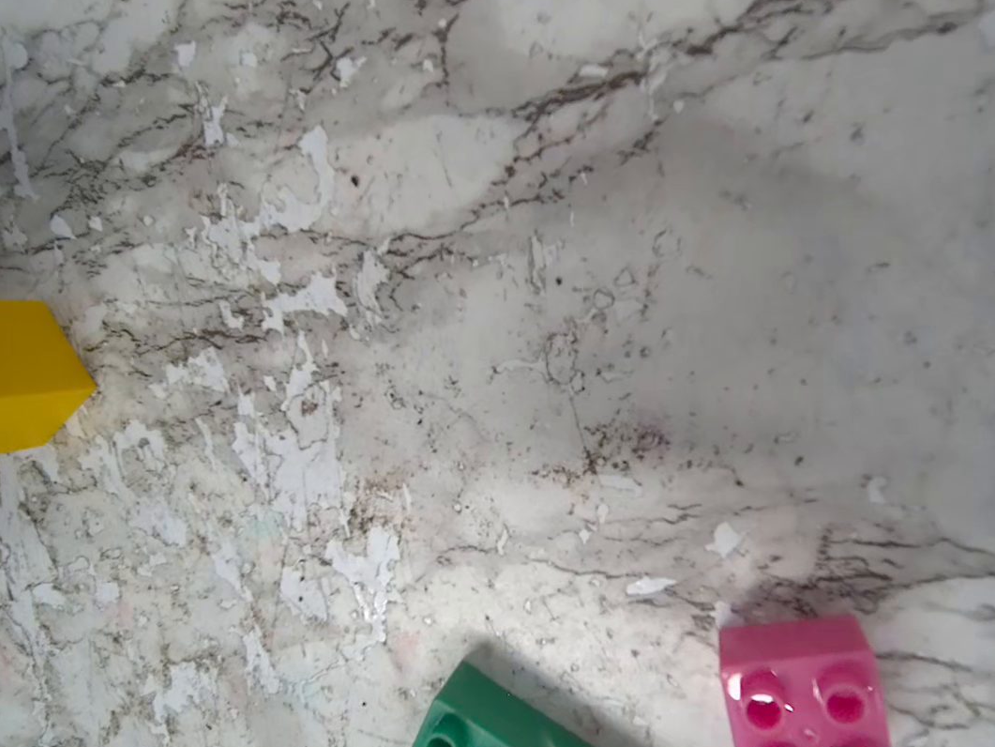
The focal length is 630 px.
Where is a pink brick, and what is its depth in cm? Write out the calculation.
Position in the image: (801, 675)
Edge pixels: (729, 723), (883, 697)
Size in pixels = √((883 − 729)² + (723 − 697)²) = 156 px
True size ≈ 3.1 cm
Distance from the camera = focal length × true size / size in pixels = 630 × 3.1 / 156 = 12.5 cm
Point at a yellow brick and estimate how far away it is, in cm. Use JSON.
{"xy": [1, 350], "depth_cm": 17.9}
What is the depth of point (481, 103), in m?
0.153
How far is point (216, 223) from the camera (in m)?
0.177
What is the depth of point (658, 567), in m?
0.158
